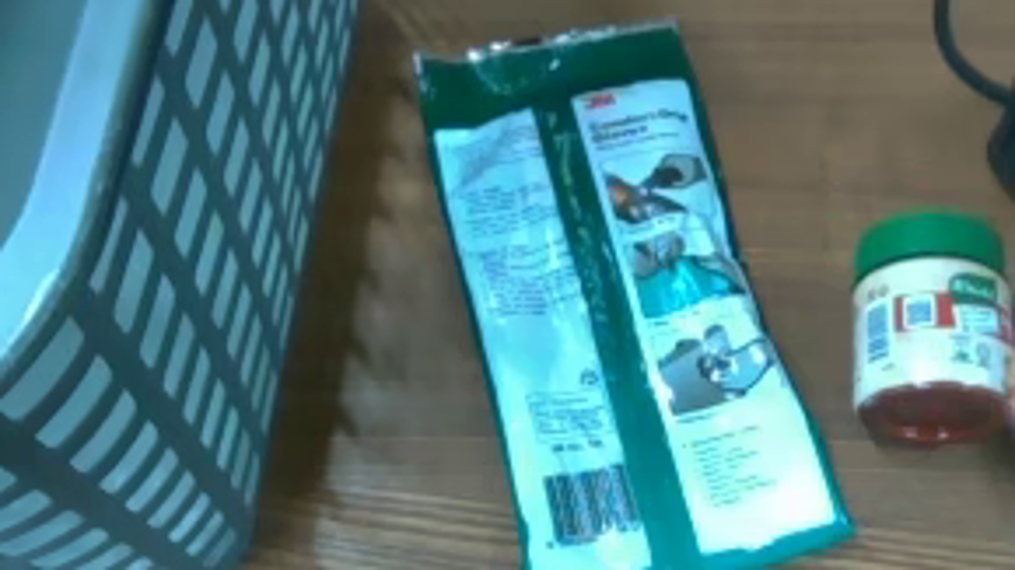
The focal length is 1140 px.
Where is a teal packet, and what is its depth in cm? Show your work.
Position in the image: (663, 442)
Opposite edges: (480, 339), (748, 282)
Size in pixels = √((748 - 480)² + (339 - 282)²) = 274 px
Actual size ≈ 12.3 cm
Depth = focal length × actual size / size in pixels = 1140 × 12.3 / 274 = 51.2 cm
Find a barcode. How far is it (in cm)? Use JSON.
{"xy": [593, 501], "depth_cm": 47.3}
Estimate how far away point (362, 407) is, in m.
0.507
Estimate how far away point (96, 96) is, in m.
0.226
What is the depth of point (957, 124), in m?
0.587
